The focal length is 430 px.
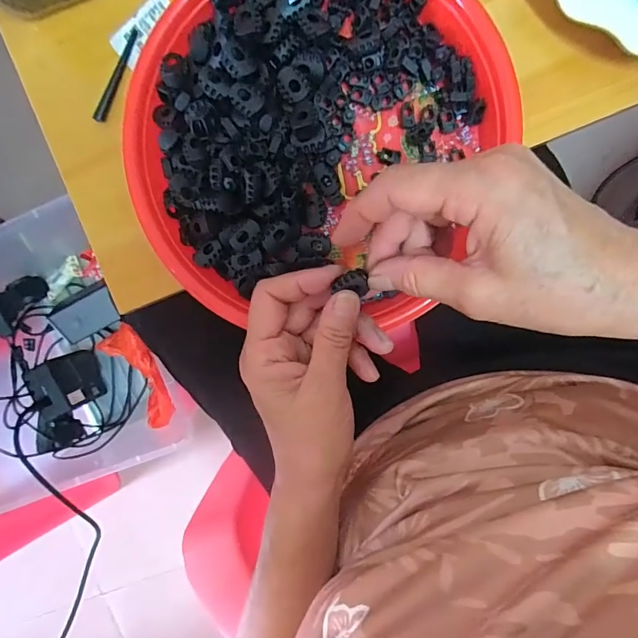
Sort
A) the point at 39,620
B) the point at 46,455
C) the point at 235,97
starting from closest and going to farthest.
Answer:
the point at 235,97 → the point at 46,455 → the point at 39,620

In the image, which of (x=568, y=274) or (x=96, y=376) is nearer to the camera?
(x=568, y=274)

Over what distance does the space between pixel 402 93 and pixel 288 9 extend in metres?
0.086

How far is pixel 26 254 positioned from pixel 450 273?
674 mm

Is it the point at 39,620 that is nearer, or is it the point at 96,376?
the point at 96,376

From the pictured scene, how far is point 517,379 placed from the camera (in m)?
0.318

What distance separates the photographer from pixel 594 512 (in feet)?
0.636

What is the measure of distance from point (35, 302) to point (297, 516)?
575 mm

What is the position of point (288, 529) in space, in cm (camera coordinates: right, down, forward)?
(-1.8, 12.3, 25.4)

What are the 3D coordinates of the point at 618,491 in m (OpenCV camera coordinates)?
(0.135, 0.077, 0.195)

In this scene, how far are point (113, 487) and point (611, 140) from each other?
113.0cm

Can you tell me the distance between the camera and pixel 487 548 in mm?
198

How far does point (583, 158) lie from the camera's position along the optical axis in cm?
78.4

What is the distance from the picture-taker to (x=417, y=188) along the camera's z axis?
0.183m

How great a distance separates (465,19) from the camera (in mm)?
257

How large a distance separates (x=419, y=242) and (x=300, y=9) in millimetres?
166

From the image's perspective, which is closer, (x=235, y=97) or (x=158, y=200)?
(x=235, y=97)

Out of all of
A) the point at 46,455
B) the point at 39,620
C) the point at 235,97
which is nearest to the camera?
the point at 235,97

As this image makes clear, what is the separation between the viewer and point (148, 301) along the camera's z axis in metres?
0.320

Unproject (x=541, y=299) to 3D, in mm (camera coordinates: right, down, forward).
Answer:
(90, -8, 175)

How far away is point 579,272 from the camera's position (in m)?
0.168

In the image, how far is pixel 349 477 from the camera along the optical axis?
1.101 ft

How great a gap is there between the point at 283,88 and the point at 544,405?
0.254 metres
